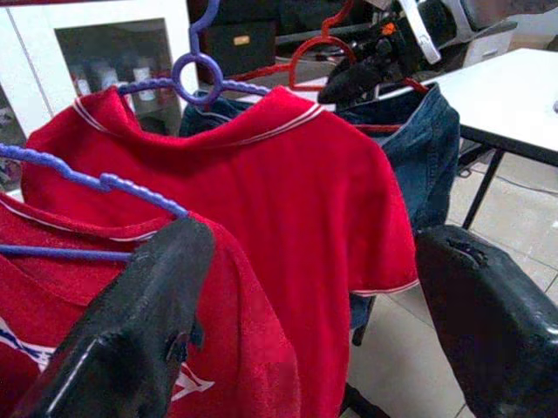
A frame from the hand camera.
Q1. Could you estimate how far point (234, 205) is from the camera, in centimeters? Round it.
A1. It's about 35 centimeters away.

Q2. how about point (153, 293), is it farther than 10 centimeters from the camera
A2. no

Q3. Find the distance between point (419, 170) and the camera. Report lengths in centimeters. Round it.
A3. It's roughly 45 centimeters from the lens.

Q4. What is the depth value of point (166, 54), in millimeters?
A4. That's 929 millimeters.

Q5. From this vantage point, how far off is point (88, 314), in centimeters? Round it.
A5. I'd say 6 centimeters.

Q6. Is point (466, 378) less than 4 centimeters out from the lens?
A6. no

